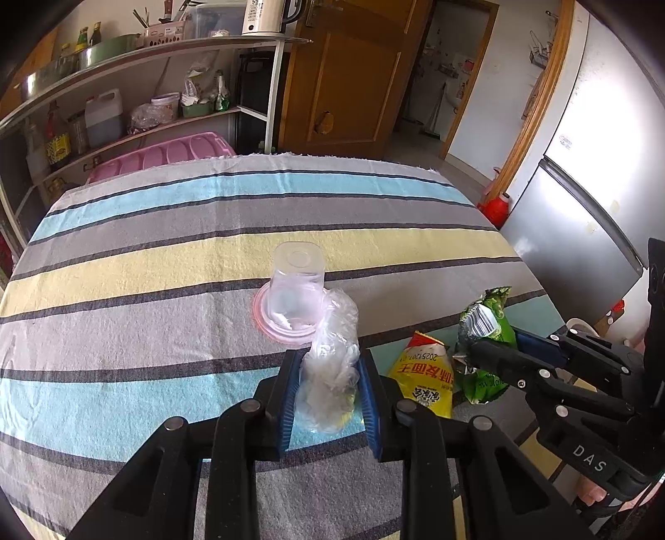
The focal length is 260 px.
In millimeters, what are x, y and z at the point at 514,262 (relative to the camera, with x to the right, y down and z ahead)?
(216, -33, 242)

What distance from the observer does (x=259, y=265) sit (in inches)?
6.54

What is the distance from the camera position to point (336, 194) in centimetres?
24.4

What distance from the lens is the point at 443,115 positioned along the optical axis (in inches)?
105.58

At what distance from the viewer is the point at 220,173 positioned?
235mm

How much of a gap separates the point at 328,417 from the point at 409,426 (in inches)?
1.66

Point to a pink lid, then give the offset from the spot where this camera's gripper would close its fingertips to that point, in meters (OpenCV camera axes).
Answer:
(265, 320), offset (-0.036, -0.018, 0.011)

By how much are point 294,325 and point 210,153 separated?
2.565 feet

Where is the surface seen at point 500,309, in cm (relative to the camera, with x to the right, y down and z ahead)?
(9.7, 1.1, 12.2)

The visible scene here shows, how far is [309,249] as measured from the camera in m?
0.124

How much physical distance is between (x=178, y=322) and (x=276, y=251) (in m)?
0.072

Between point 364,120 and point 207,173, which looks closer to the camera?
point 207,173

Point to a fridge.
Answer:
[581,207]

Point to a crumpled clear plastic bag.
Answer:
[333,357]

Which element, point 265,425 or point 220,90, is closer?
point 265,425

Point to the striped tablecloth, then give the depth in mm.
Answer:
(166,258), 155 mm

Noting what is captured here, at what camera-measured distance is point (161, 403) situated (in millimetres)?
98

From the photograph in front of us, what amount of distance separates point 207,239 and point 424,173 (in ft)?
1.047

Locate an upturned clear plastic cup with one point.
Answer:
(296, 287)

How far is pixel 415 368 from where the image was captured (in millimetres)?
119

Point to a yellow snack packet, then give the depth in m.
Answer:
(424,380), 0.112 m

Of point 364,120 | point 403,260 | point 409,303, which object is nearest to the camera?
point 409,303

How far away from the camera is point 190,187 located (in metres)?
0.214
